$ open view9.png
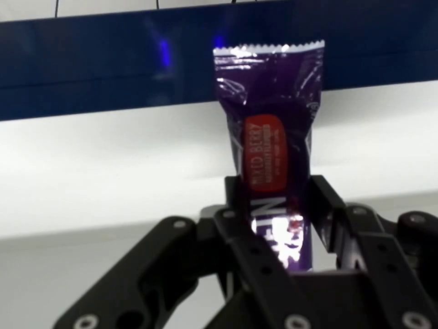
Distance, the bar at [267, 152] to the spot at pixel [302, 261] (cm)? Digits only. 5.8
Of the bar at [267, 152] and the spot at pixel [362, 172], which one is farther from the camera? spot at pixel [362, 172]
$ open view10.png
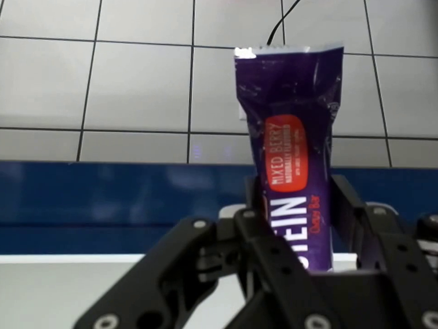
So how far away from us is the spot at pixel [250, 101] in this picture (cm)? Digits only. 14.5
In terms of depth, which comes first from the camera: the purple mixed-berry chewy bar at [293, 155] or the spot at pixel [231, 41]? purple mixed-berry chewy bar at [293, 155]
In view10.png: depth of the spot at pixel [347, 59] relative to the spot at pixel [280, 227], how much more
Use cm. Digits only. 56.4
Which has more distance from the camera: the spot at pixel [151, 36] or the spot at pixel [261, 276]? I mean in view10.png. spot at pixel [151, 36]
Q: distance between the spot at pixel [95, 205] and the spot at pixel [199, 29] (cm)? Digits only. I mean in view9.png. 20.5
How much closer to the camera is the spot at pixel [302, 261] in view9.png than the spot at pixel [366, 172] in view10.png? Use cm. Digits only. 12.3
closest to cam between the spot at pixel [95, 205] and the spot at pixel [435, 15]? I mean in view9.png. spot at pixel [435, 15]
